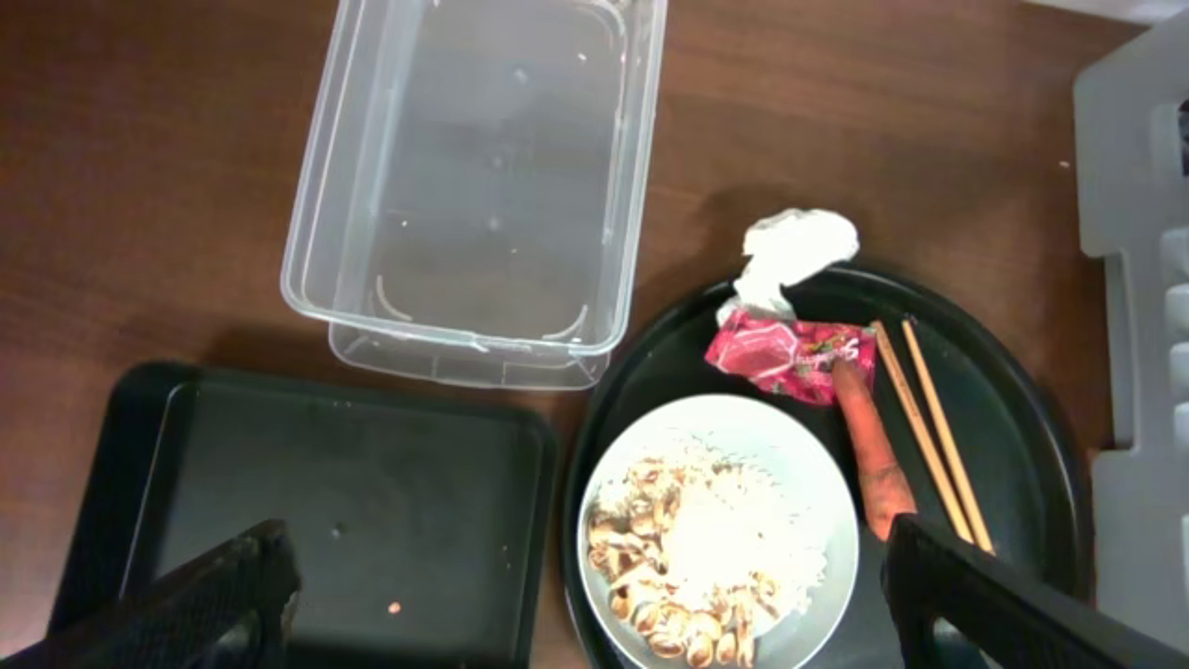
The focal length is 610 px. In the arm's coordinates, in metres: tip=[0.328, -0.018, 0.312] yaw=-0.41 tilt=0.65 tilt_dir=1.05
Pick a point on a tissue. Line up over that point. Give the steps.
Tissue: pixel (796, 251)
Going straight down, the gripper lands at: (554, 478)
Error right in the image ~ 0.160 m
Error up in the image ~ 0.153 m
Image right, in the arm's axes = (cos(yaw), sin(yaw)) = (cos(-0.41), sin(-0.41)) = (0.917, -0.399)
Image up, in the arm's axes = (-sin(yaw), cos(yaw)) = (0.399, 0.917)
Move = error right * image right + error up * image up = 0.160 * (0.917, -0.399) + 0.153 * (0.399, 0.917) = (0.208, 0.076) m
Target = tip + move = (0.328, -0.018) + (0.208, 0.076) = (0.536, 0.058) m
Distance to move = sqrt(0.208**2 + 0.076**2) = 0.221 m
Lined up before moving (within 0.02 m)? 0.221 >= 0.02, so no
